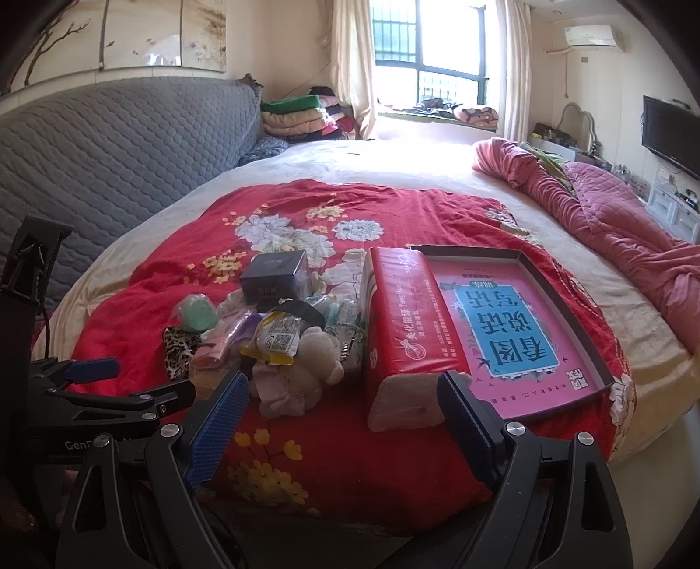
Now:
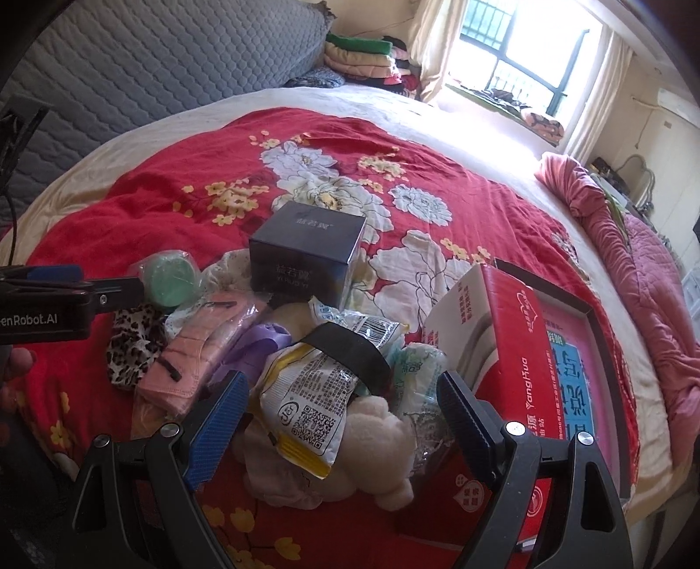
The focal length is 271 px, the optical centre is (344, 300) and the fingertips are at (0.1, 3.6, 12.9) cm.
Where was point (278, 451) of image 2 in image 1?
[269, 367]
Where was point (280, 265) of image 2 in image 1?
[259, 288]
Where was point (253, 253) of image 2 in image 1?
[244, 289]
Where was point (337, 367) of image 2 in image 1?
[290, 315]
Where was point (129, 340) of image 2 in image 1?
[179, 351]
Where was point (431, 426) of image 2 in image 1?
[351, 333]
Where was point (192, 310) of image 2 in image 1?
[215, 326]
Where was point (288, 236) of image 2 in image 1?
[260, 271]
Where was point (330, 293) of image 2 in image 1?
[291, 294]
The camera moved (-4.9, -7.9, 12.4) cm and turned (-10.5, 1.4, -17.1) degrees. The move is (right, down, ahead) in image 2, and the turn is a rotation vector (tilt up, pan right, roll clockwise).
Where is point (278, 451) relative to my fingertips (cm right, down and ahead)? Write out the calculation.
Same point in image 1: (269, 367)
Lens distortion: too large to triangulate
Depth by eye ≈ 11.1 cm
Right of the camera ≈ -3.2 cm
Down from the camera ≈ 7.2 cm
From the fingertips = (right, down, depth) - fingertips = (-3.2, 7.2, 11.1) - (0.1, 3.6, 12.9) = (-3.3, 3.6, -1.8) cm
Is that point where the fingertips would close? no
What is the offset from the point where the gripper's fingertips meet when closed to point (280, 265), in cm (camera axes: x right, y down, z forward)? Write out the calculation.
Same point in image 1: (259, 288)
Lens distortion: small
Corrected for the turn = (259, 288) rotated by (10.5, -1.4, 17.1) degrees = (264, 211)
Parallax in y = 211 - 265 = -54 px
Pixels from centre = 211 - 300 = -89 px
Depth = (focal length × move down - pixels from centre × move ahead) / parallax = (271 × (-7.9) - (-89) × 12.4) / (-54) = (-2140.9 - (-1103.6)) / (-54) = -1037.3 / (-54) = 19.2 cm
Right of the camera = (x - centre x) × depth / focal length = (280 - 344) × 19.2 / 271 = -4.5 cm
Down from the camera = (y - centre y) × depth / focal length = (265 - 300) × 19.2 / 271 = -2.5 cm
From the fingertips = (right, down, depth) - fingertips = (-4.5, -2.5, 19.2) - (0.1, 3.6, 12.9) = (-4.6, -6.1, 6.3) cm
Is that point where the fingertips would close? no
